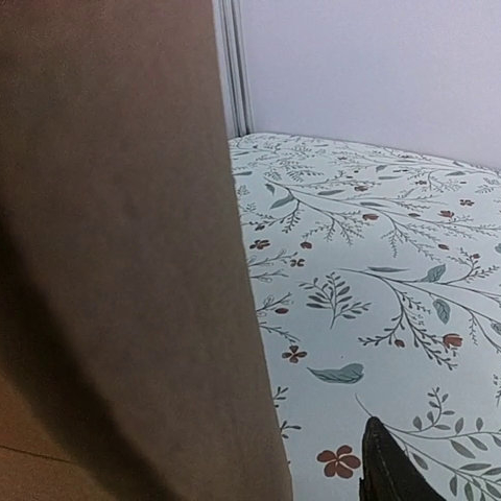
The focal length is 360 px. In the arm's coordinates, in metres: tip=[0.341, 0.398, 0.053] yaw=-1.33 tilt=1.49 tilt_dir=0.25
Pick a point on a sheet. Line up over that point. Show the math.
Sheet: pixel (443, 297)
Spot straight below the gripper: (316, 492)
Error right in the picture ≈ 0.086 m
Error up in the picture ≈ 0.116 m
Picture right, in the arm's axes = (cos(yaw), sin(yaw)) = (cos(-1.33), sin(-1.33)) = (0.238, -0.971)
Picture up, in the arm's axes = (-sin(yaw), cos(yaw)) = (0.971, 0.238)
Move = error right × picture right + error up × picture up = 0.086 × (0.238, -0.971) + 0.116 × (0.971, 0.238) = (0.133, -0.056) m
Target = tip + move = (0.341, 0.398) + (0.133, -0.056) = (0.474, 0.342) m
Distance to move = √(0.133² + (-0.056)²) = 0.144 m
Already lined up (within 0.02 m)? 0.144 ≥ 0.02, so no
